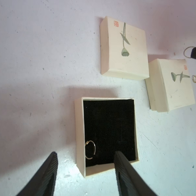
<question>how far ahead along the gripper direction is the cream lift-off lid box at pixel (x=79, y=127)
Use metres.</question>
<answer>0.047</answer>
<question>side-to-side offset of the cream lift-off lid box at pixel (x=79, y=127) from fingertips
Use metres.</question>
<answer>0.008 to the left</answer>
